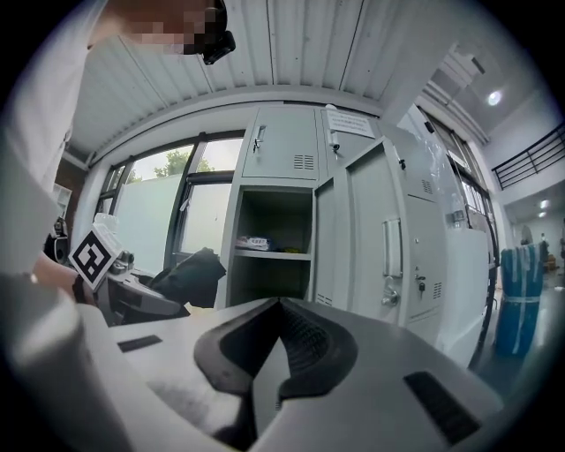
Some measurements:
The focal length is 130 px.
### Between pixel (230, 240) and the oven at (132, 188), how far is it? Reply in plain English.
No oven in view, so I can't say.

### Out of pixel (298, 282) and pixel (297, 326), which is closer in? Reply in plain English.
Pixel (297, 326).

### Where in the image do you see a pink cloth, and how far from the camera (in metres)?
I don't see any pink cloth in this image.

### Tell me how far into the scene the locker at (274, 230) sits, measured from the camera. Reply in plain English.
It's roughly 0.791 metres from the lens.

